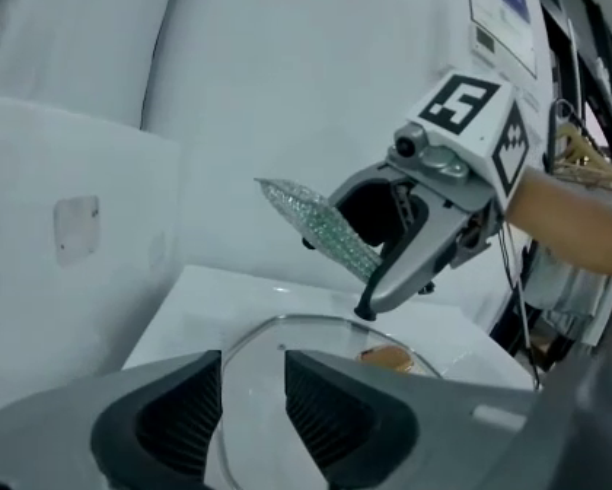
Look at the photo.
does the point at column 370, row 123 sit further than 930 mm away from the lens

No.

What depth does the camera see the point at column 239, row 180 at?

387 mm.

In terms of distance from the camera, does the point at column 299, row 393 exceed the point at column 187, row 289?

No.

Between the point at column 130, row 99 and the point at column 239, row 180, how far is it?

232 mm.

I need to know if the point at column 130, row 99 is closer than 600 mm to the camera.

Yes.

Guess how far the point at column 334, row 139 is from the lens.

407 mm.

